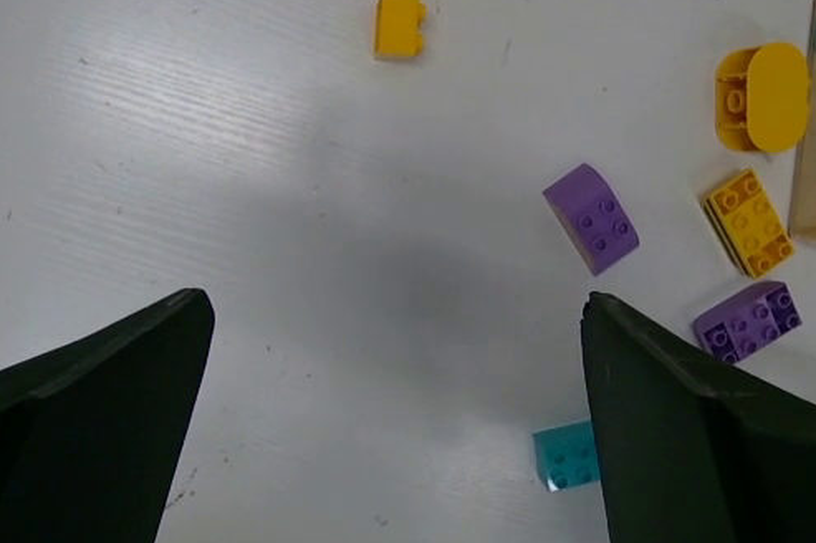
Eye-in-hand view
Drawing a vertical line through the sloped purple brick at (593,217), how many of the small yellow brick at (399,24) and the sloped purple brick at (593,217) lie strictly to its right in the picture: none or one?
none
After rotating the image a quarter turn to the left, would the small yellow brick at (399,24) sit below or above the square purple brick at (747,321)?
below
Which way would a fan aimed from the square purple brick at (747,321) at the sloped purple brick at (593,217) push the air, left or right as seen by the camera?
left
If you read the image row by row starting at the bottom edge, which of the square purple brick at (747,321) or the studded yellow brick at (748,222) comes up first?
the square purple brick
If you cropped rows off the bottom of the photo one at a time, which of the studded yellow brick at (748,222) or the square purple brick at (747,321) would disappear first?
the square purple brick
